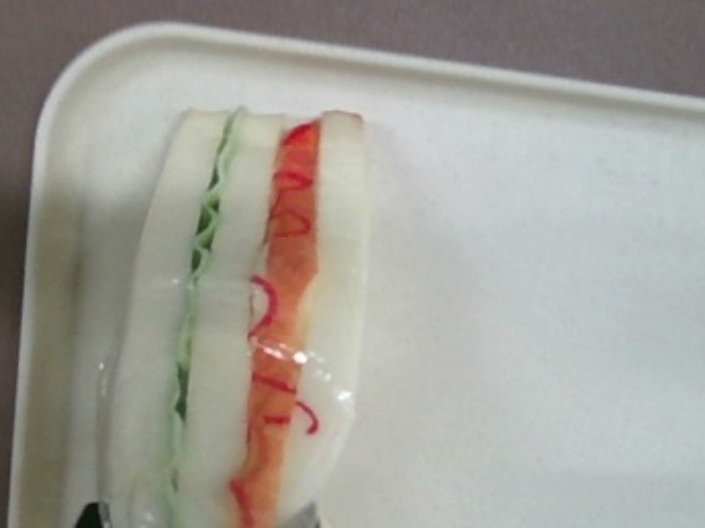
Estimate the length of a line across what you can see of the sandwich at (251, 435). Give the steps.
Real size ~ 4.2 cm
Edge pixels: (108, 422), (342, 444)
Size in pixels = sqrt((342 - 108)**2 + (444 - 422)**2) = 235 px
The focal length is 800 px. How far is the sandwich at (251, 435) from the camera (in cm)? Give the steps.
Depth = focal length * real size / size in pixels = 800 * 4.2 / 235 = 14.3 cm
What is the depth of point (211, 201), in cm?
15.6
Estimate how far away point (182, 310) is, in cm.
14.7
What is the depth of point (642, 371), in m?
0.230
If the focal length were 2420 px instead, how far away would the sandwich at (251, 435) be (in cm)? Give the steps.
Depth = focal length * real size / size in pixels = 2420 * 4.2 / 235 = 43.3 cm
